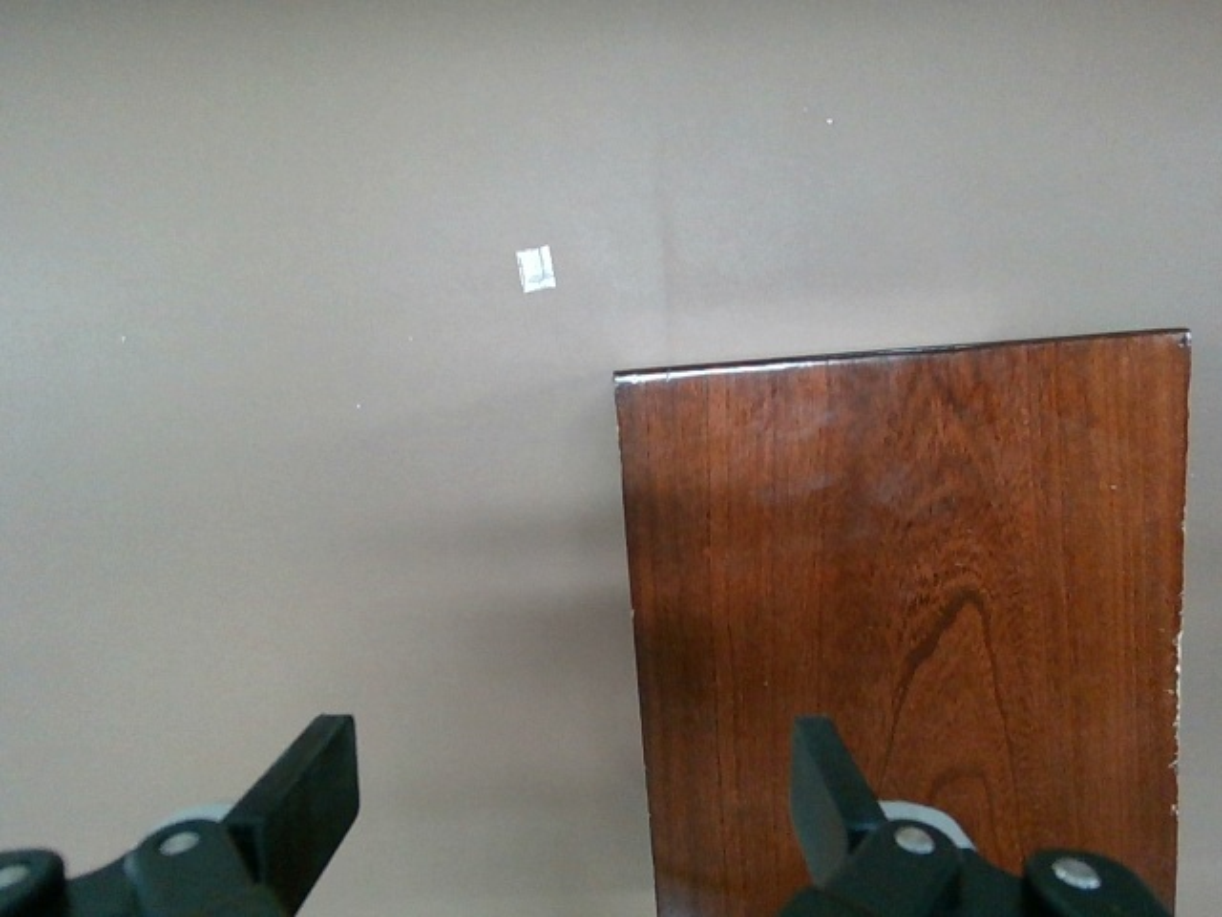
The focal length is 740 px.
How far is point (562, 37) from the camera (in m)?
0.509
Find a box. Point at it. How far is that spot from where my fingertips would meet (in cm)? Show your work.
Where the fingertips would meet: pixel (570, 746), depth ~ 16.4 cm
Box: pixel (919, 614), depth ~ 34.6 cm
Forward = object depth - fingertip depth = 34.6 - 16.4 = 18.2 cm
Right of the fingertips ~ 15.2 cm
Down from the fingertips ~ 0.7 cm
Total distance = sqrt(forward**2 + right**2 + down**2) = sqrt(18.2**2 + 15.2**2 + 0.7**2) = 23.7 cm
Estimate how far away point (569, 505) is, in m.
0.556
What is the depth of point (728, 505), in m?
0.340
